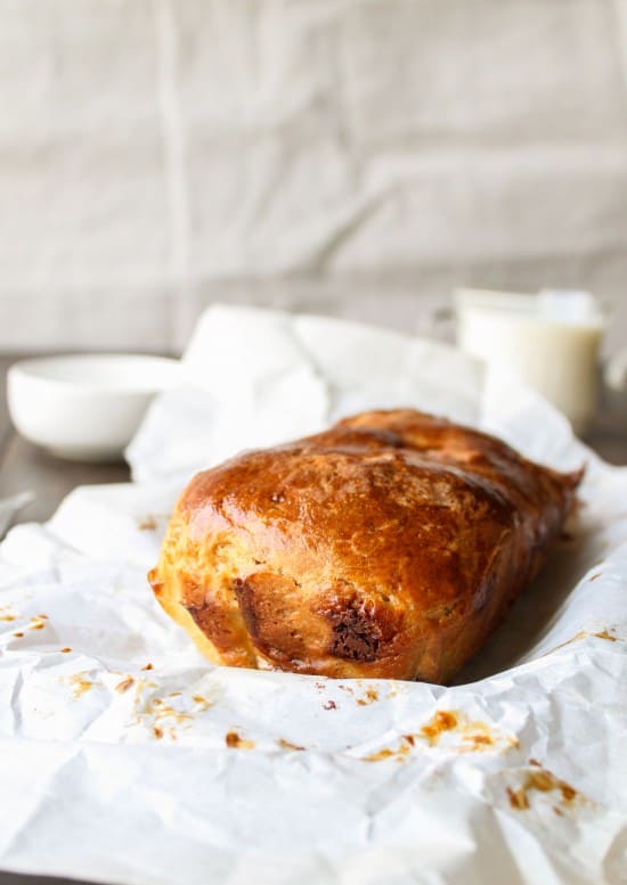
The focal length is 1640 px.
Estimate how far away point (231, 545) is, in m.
0.666
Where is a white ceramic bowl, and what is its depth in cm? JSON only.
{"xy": [84, 401], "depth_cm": 94.3}
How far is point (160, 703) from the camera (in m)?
0.598
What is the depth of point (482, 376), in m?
1.041
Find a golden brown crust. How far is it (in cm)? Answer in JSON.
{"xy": [358, 549], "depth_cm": 64.5}
